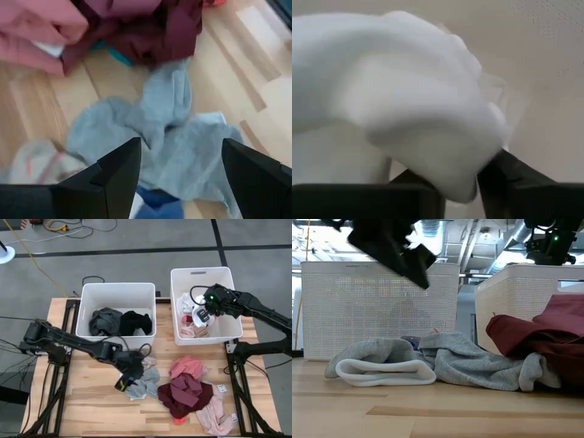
The left/right gap between the gripper fingers and the grey garment at (168, 133) measures 0.6 centimeters to the left.
The grey garment at (168, 133) lies at roughly 20.5 centimeters from the camera.
